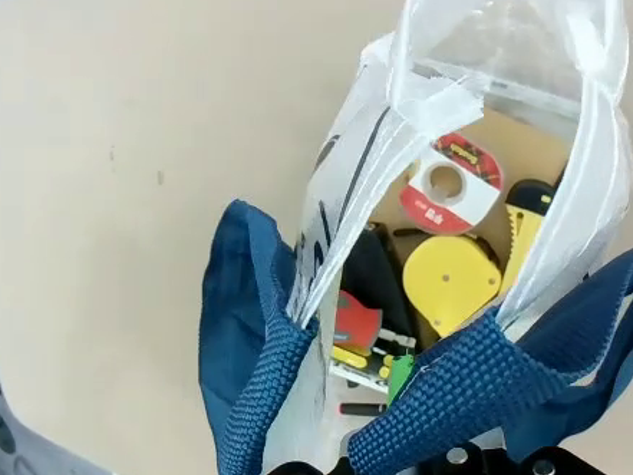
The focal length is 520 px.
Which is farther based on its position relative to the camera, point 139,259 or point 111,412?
point 111,412

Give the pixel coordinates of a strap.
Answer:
(485,383)

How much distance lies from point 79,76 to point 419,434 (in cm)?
46.5

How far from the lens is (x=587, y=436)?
1.152 ft

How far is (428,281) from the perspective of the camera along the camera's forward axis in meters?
0.340

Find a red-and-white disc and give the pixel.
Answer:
[454, 182]

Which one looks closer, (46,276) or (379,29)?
(379,29)

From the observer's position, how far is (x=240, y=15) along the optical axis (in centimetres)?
36.4

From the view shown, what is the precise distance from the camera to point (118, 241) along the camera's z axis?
47.7 centimetres

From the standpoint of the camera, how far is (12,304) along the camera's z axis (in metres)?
0.592

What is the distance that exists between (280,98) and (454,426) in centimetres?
31.8

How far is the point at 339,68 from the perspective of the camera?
0.347m

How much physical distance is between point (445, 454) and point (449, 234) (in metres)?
0.247

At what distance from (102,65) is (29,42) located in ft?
0.392

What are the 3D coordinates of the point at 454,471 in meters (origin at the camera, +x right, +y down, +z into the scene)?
(0.027, 0.047, 0.094)

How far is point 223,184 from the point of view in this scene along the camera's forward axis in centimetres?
41.2

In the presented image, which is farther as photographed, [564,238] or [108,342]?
[108,342]

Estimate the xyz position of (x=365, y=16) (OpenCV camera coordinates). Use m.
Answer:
(0.030, -0.151, 0.330)

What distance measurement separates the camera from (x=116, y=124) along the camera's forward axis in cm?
43.8
